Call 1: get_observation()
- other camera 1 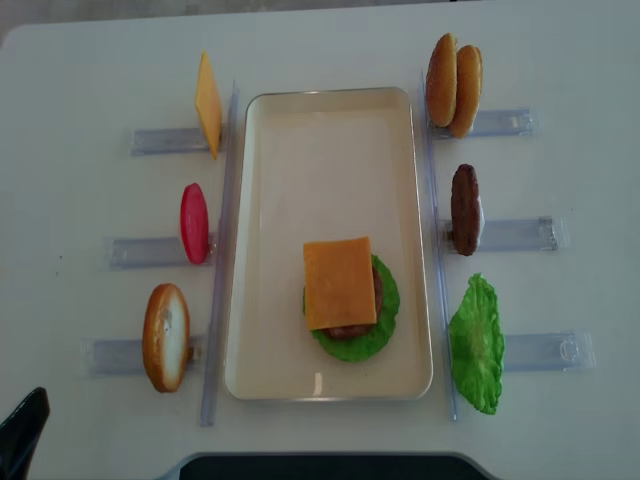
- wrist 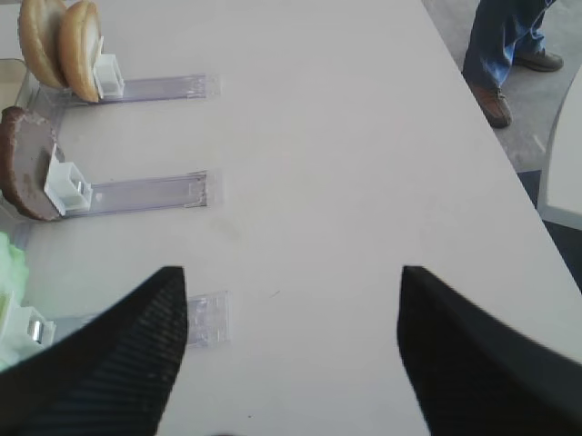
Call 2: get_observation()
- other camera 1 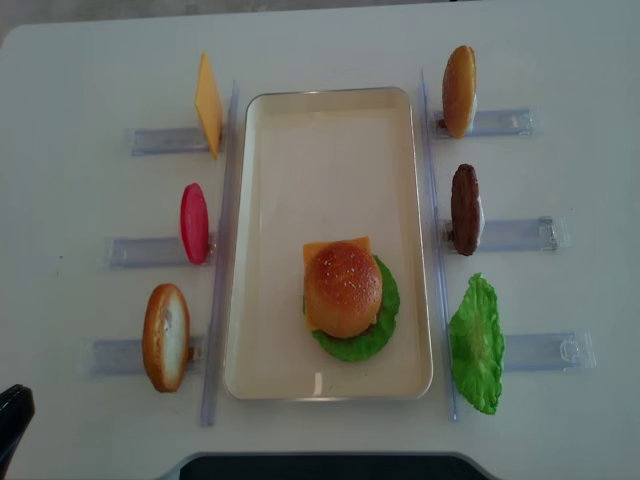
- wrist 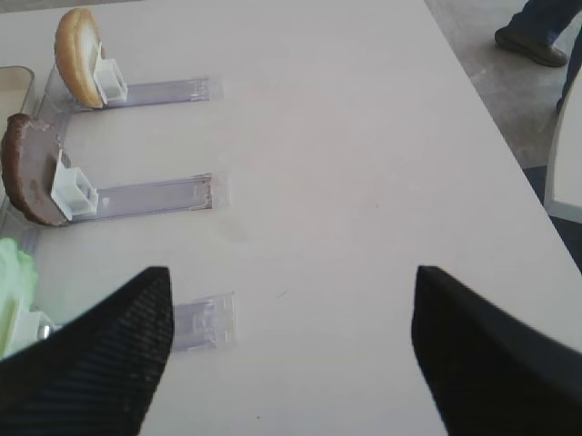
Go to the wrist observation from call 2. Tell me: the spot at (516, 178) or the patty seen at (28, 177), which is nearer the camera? The patty seen at (28, 177) is closest.
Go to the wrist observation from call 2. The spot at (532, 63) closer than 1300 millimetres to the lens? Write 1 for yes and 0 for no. 0
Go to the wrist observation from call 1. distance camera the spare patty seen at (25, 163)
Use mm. Roughly 331 millimetres from the viewpoint.
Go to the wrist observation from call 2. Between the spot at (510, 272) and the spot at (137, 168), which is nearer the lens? The spot at (510, 272), by the look of it.
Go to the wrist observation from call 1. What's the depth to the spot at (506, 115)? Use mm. It's 1616 millimetres away.
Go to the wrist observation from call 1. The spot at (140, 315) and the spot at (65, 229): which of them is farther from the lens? the spot at (65, 229)
